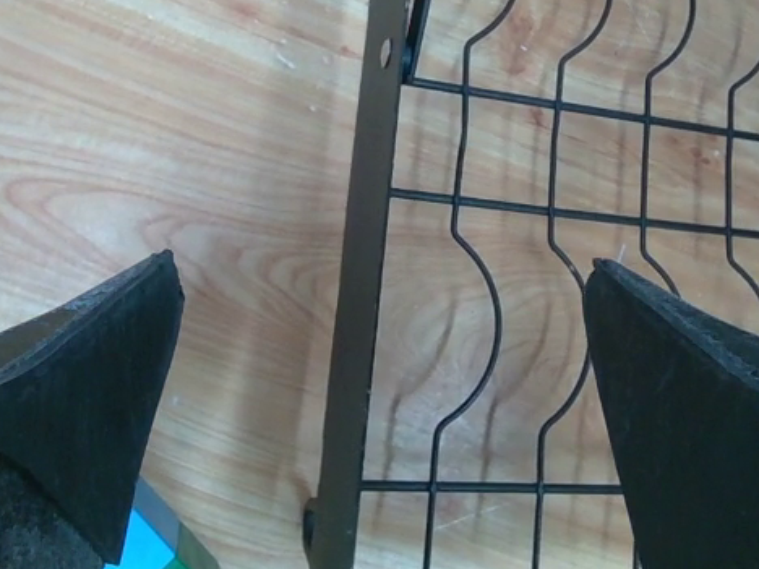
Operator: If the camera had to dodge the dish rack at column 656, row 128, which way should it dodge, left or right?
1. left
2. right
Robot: 1
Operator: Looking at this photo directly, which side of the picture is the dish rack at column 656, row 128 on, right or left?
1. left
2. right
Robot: 2
